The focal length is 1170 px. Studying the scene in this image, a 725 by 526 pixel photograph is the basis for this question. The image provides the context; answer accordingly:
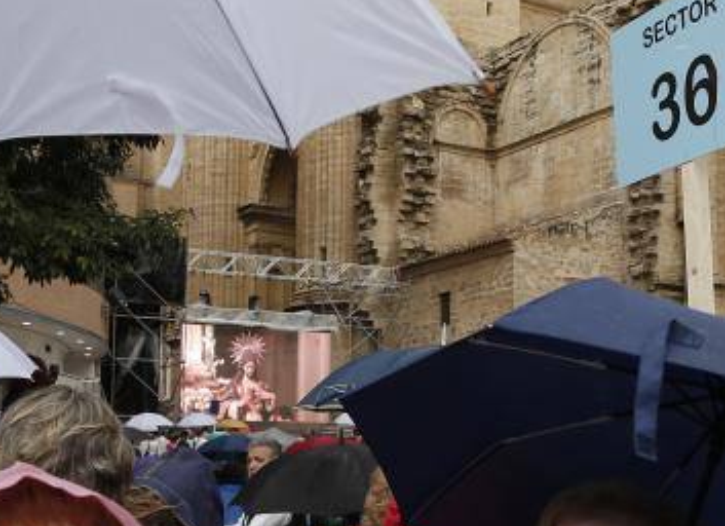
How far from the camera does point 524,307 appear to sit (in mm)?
2391

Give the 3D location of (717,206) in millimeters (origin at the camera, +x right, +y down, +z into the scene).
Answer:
(8674, -1405, 28276)

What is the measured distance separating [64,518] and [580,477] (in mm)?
1309

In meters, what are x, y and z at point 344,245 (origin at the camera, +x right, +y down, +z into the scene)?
(-0.52, -0.49, 36.12)

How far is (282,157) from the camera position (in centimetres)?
4228

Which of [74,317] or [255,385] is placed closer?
[74,317]

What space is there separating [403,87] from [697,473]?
3.87 ft

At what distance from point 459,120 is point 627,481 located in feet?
110

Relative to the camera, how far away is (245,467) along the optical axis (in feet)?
42.2

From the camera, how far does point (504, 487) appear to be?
2.94m

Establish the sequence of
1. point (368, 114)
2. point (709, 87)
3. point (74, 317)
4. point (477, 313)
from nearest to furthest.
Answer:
point (709, 87), point (74, 317), point (477, 313), point (368, 114)

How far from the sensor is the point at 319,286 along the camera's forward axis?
34799 millimetres

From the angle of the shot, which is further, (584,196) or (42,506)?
(584,196)

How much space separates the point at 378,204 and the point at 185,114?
32.1 meters

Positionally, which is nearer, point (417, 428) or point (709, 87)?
point (417, 428)

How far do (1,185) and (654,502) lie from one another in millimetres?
10780

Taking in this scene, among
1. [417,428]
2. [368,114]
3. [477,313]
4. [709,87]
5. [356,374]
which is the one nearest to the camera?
[417,428]

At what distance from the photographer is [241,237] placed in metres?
41.5

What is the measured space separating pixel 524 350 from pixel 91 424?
107cm

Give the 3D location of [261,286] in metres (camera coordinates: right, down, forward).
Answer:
(-3.20, 0.81, 38.75)

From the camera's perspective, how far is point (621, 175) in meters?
4.31

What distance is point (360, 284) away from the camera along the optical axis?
112ft

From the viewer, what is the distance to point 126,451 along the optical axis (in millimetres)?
2848
